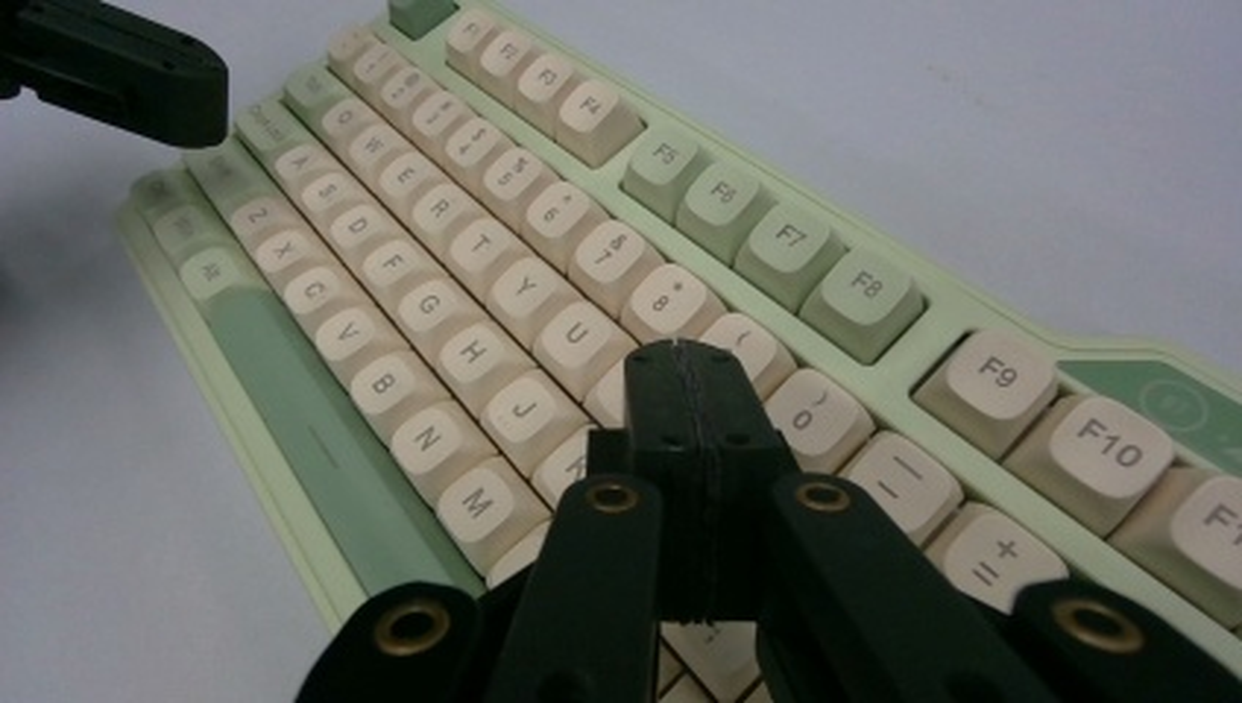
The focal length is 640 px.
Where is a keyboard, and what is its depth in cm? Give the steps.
Pixel: (464, 221)
Edge pixels: (154, 298), (1187, 358)
Apparent size = sqrt((1187 - 154)^2 + (358 - 298)^2) = 1035 px
Physical size ≈ 24.3 cm
Distance = focal length * physical size / apparent size = 640 * 24.3 / 1035 = 15.0 cm
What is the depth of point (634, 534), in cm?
6.4
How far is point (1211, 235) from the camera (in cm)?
15.7
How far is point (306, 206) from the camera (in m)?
0.177
